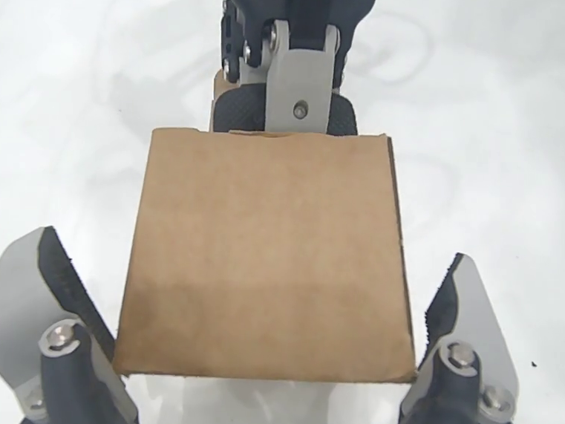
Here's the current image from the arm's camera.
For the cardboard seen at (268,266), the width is 79 mm.
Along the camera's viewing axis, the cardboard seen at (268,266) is 102 mm out.
